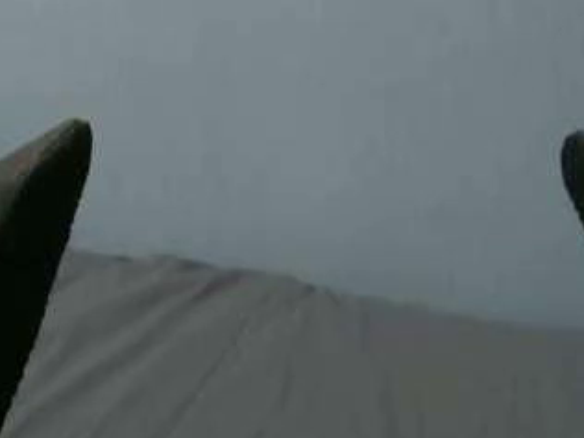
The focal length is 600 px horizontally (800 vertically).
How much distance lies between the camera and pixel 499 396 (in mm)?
518

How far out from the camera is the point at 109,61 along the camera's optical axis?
76.4 cm

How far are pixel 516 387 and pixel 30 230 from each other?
49.8 centimetres

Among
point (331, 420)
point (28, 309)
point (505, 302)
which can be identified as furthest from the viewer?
point (505, 302)

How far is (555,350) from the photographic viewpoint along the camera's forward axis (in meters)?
0.564

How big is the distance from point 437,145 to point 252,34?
0.230 meters

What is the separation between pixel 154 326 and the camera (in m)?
0.612

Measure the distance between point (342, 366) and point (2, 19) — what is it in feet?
1.990

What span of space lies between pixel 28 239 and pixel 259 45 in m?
0.607

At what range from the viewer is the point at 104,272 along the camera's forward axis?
0.719m

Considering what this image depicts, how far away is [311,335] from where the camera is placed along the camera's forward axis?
0.597 meters

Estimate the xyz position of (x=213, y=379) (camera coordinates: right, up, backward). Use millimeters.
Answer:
(-71, -107, -547)

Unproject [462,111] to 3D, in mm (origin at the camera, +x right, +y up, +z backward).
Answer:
(177, 84, -624)

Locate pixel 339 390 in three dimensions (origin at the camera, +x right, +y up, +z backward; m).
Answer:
(0.040, -0.111, -0.532)

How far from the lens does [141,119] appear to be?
764 millimetres

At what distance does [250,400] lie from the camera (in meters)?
0.526

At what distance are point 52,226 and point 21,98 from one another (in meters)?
0.813

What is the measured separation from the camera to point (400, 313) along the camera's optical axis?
0.627 metres

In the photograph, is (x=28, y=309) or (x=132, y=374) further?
(x=132, y=374)

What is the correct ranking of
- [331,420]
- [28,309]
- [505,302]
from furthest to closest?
[505,302] → [331,420] → [28,309]

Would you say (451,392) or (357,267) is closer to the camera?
(451,392)

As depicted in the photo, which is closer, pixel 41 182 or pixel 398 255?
pixel 41 182

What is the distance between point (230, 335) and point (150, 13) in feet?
1.071
